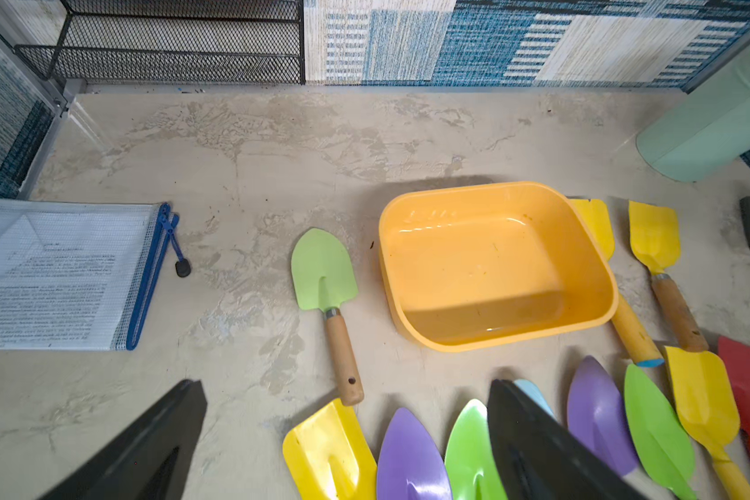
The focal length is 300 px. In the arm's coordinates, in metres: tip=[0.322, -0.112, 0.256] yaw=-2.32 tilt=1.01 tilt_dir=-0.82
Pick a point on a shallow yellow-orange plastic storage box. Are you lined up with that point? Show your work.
Shallow yellow-orange plastic storage box: pixel (496, 272)
Going straight down, the gripper lands at: (324, 408)
Gap right in the picture ~ 0.212 m
Gap up in the picture ~ 0.137 m
Picture right, in the arm's axes = (cos(yaw), sin(yaw)) = (cos(-2.32), sin(-2.32)) = (-0.681, -0.732)
Picture up, in the arm's axes = (-sin(yaw), cos(yaw)) = (0.732, -0.681)
Move = gap right * picture right + gap up * picture up = 0.212 * (-0.681, -0.732) + 0.137 * (0.732, -0.681) = (-0.044, -0.248) m
Goal = tip + move = (0.322, -0.112) + (-0.044, -0.248) = (0.278, -0.360) m
Length of the move = sqrt((-0.044)**2 + (-0.248)**2) = 0.252 m
Lined up (within 0.02 m)? 0.252 >= 0.02, so no
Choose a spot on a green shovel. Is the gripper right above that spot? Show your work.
Green shovel: pixel (321, 265)
Going straight down, the gripper lands at: (324, 408)
Gap right in the picture ~ -0.008 m
Gap up in the picture ~ 0.139 m
Picture right, in the arm's axes = (cos(yaw), sin(yaw)) = (cos(-2.32), sin(-2.32)) = (-0.681, -0.732)
Picture up, in the arm's axes = (-sin(yaw), cos(yaw)) = (0.732, -0.681)
Move = gap right * picture right + gap up * picture up = -0.008 * (-0.681, -0.732) + 0.139 * (0.732, -0.681) = (0.107, -0.089) m
Goal = tip + move = (0.322, -0.112) + (0.107, -0.089) = (0.429, -0.201) m
Length of the move = sqrt(0.107**2 + (-0.089)**2) = 0.139 m
Lined up (within 0.02 m)? 0.139 >= 0.02, so no
